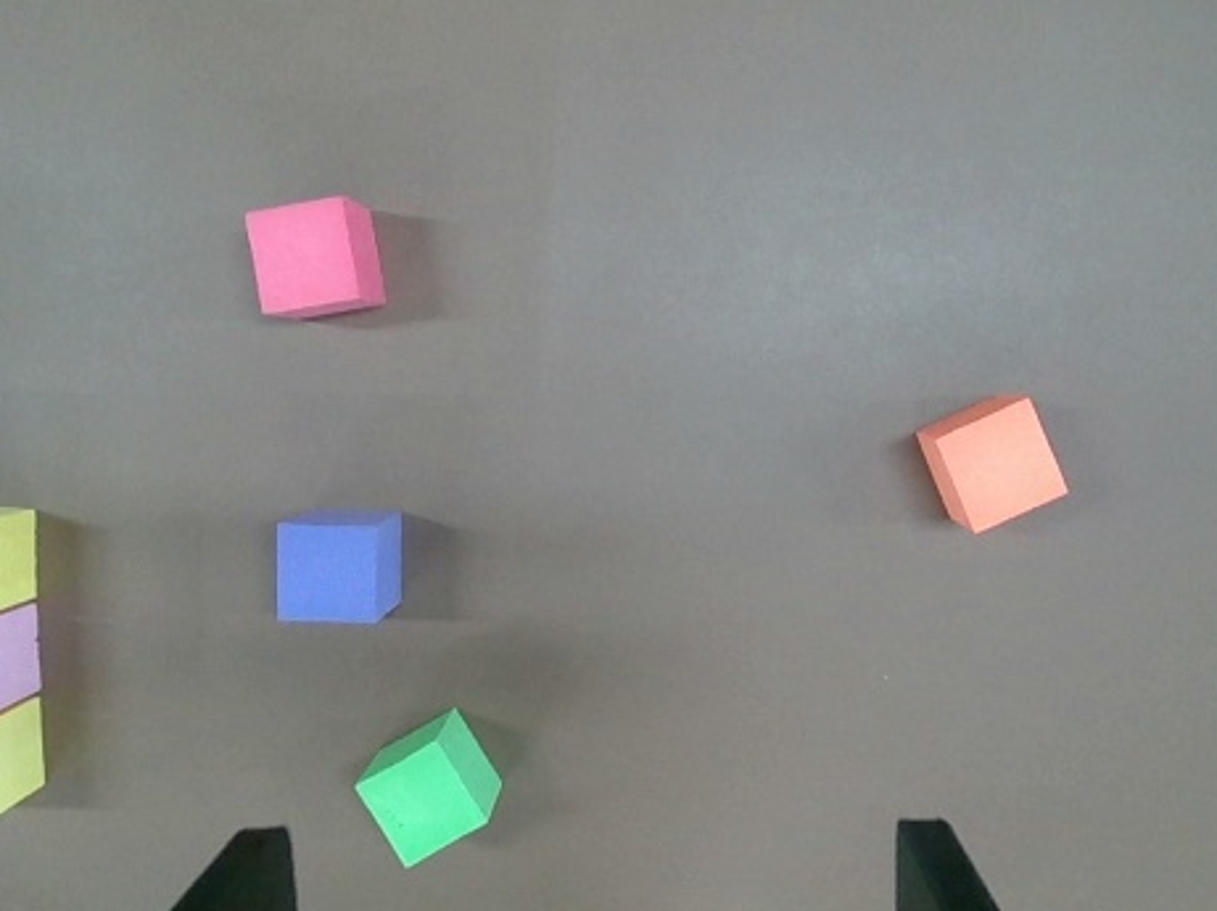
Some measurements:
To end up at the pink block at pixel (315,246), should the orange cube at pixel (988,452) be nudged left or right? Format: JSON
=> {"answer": "left"}
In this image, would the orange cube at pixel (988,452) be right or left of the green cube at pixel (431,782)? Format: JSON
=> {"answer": "right"}
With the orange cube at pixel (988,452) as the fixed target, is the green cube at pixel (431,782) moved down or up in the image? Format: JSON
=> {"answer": "up"}
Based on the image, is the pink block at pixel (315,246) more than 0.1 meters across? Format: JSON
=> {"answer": false}
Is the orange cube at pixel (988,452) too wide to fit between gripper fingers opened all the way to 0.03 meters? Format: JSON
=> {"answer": true}
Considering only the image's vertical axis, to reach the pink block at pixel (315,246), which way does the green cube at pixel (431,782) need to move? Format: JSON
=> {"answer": "up"}
